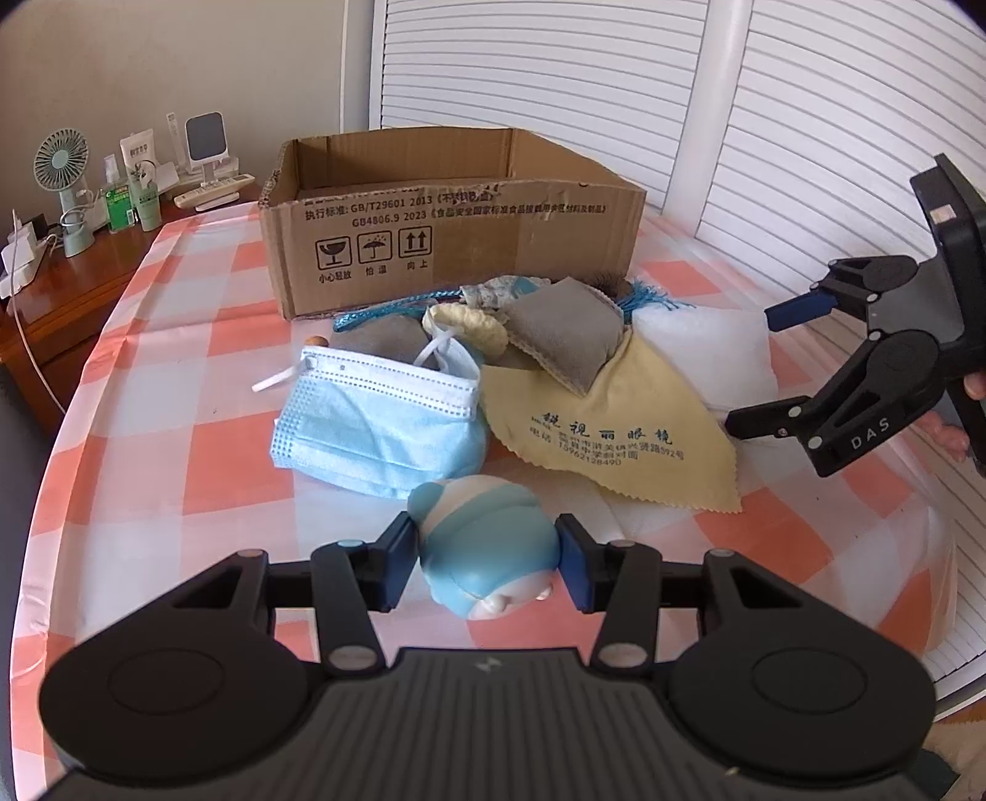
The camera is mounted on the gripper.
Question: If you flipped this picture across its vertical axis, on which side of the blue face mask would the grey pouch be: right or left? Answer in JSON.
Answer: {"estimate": "left"}

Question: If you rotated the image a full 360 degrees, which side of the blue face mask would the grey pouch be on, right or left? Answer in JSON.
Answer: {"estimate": "right"}

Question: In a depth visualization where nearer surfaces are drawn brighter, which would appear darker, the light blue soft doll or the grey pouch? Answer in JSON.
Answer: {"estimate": "the grey pouch"}

